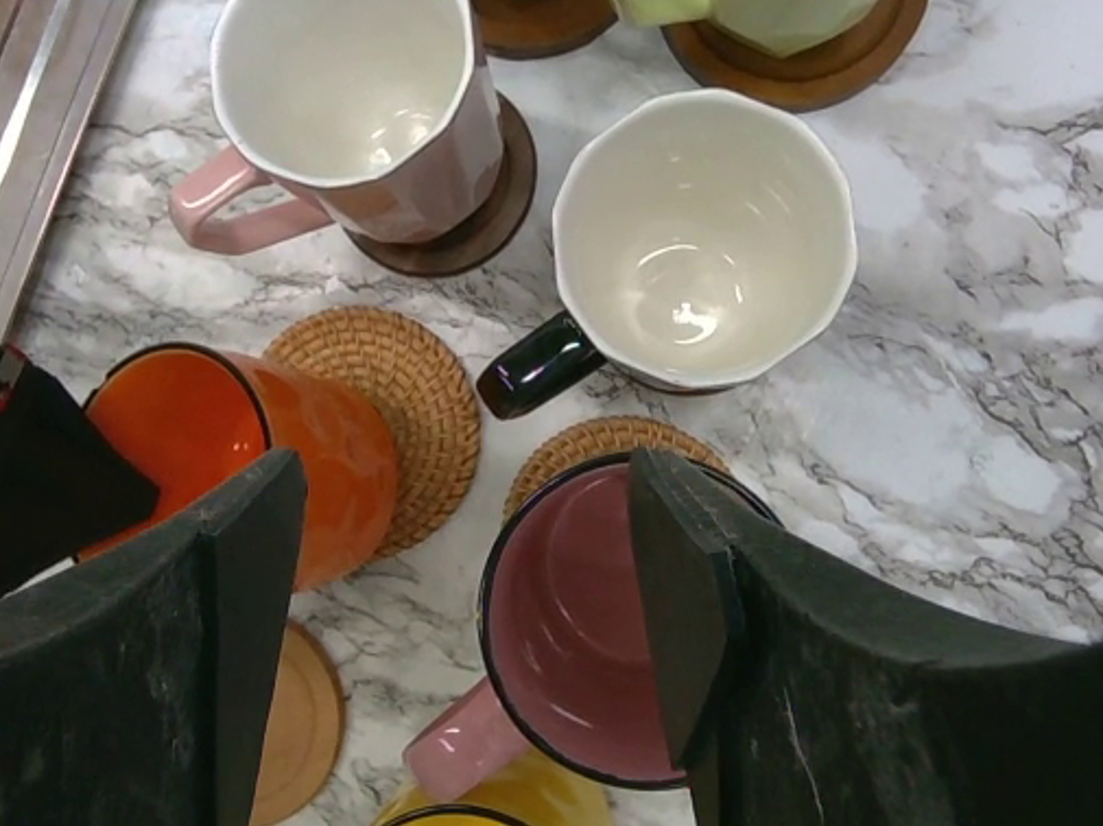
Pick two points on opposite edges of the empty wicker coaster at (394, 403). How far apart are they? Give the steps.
Physical span: about 10.2 cm
Opposite edges: (334, 306), (449, 515)
Apparent span = sqrt((449 - 334)^2 + (515 - 306)^2) = 239 px
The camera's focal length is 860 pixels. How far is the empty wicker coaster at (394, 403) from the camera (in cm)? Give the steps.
Distance from the camera = focal length * physical span / apparent span = 860 * 10.2 / 239 = 36.7 cm
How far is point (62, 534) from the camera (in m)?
0.26
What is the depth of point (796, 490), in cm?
34.1
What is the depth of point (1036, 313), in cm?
33.5
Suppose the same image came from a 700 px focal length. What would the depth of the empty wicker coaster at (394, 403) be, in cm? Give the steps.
Distance from the camera = focal length * physical span / apparent span = 700 * 10.2 / 239 = 29.9 cm
